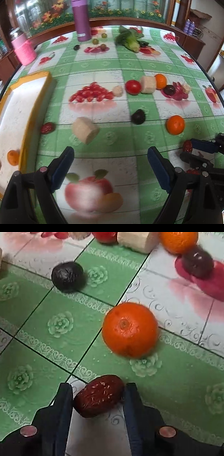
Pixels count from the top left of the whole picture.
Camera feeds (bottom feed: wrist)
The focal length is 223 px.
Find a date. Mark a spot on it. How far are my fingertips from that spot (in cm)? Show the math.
Where the fingertips would meet: pixel (96, 393), depth ≈ 12.9 cm
Date: pixel (99, 395), depth ≈ 11.8 cm
Forward = object depth - fingertip depth = 11.8 - 12.9 = -1.1 cm
Right of the fingertips ≈ 0.2 cm
Down from the fingertips ≈ -0.2 cm
Straight-line distance = √(forward² + right² + down²) = √((-1.1)² + 0.2² + (-0.2)²) = 1.1 cm
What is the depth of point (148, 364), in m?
0.143
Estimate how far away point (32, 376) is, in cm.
14.9
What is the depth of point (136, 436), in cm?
7.9
